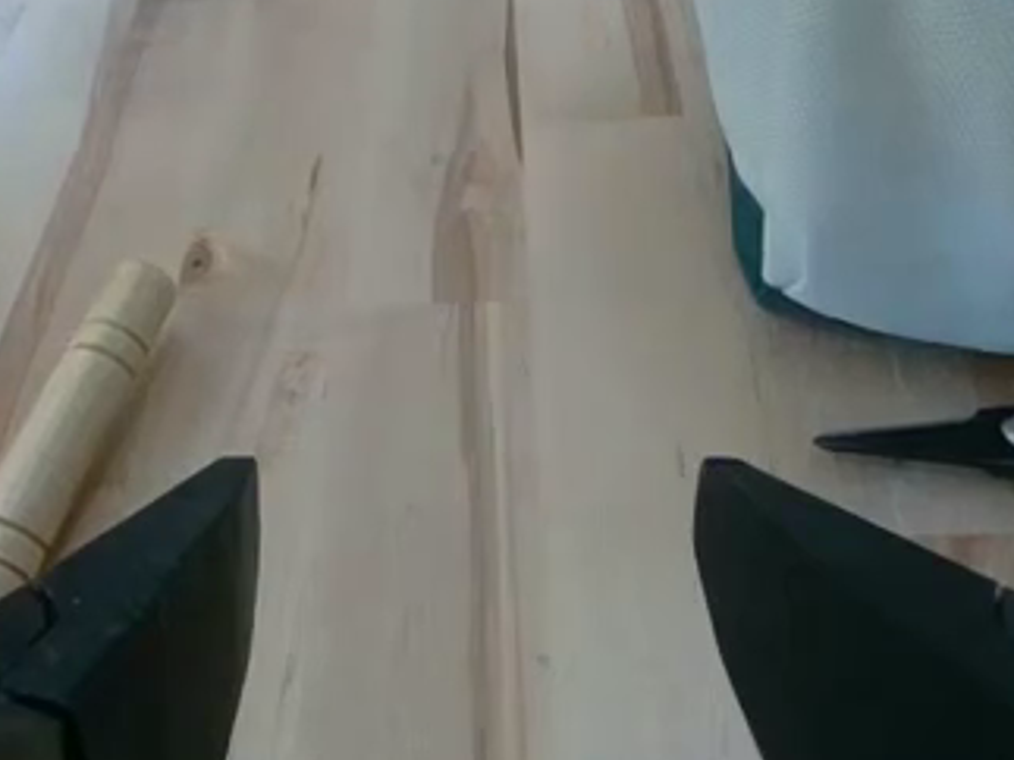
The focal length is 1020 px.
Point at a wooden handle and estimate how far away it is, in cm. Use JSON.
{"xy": [7, 544], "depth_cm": 19.6}
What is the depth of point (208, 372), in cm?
23.6
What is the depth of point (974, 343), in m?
0.19
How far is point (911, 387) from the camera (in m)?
0.20
